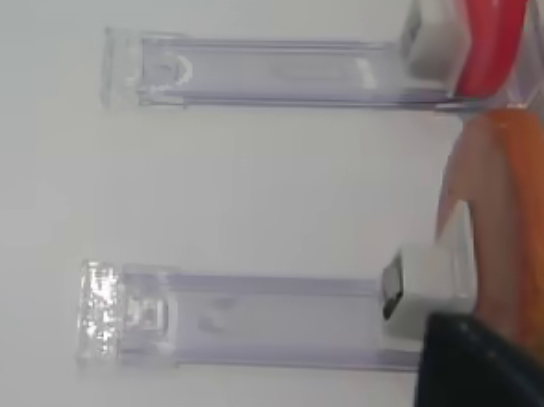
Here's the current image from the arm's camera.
Question: What's the distance between pixel 383,87 and pixel 506,357?
1. 176 millimetres
2. 291 millimetres
3. 479 millimetres
4. 107 millimetres
Answer: 2

Question: Which is more close to camera, pixel 482,278 or pixel 383,87?
1. pixel 482,278
2. pixel 383,87
Answer: 1

Question: For the log: distance between pixel 204,300 and pixel 346,237?
1. 166 millimetres
2. 275 millimetres
3. 100 millimetres
4. 60 millimetres
Answer: 4

Question: Where along the depth axis is pixel 346,237, counting from the camera?
1. 353 millimetres
2. 749 millimetres
3. 515 millimetres
4. 243 millimetres
Answer: 1

Question: Of pixel 480,295 and pixel 204,300, which sits deeper in the scene?
1. pixel 480,295
2. pixel 204,300
Answer: 2

Question: Does pixel 247,348 lie farther from the camera than pixel 506,357?
1. Yes
2. No
Answer: 1

